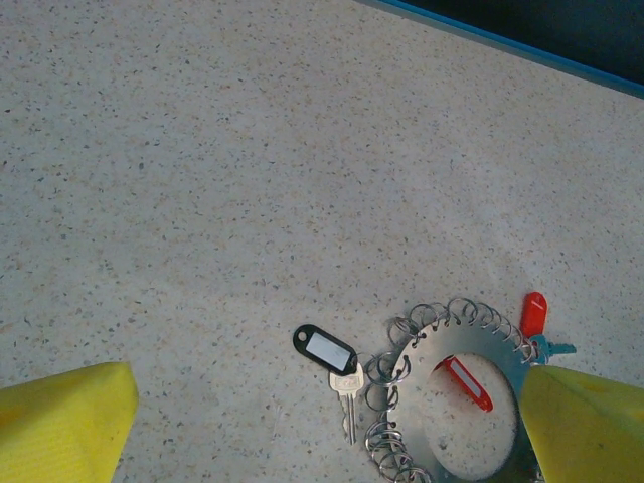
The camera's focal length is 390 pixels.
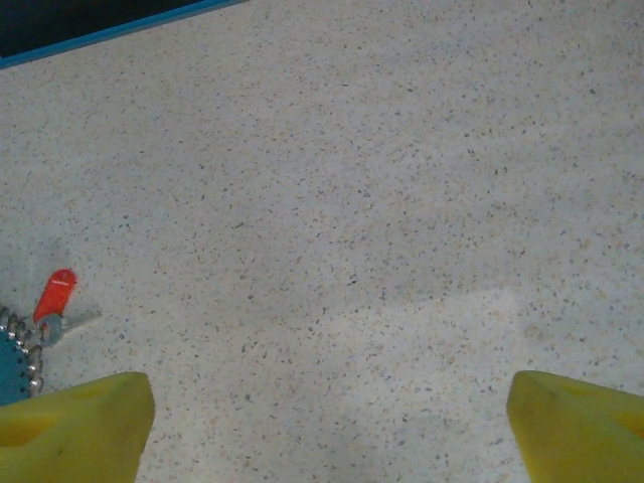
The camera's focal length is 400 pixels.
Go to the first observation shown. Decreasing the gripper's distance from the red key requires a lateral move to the right.
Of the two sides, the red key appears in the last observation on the left.
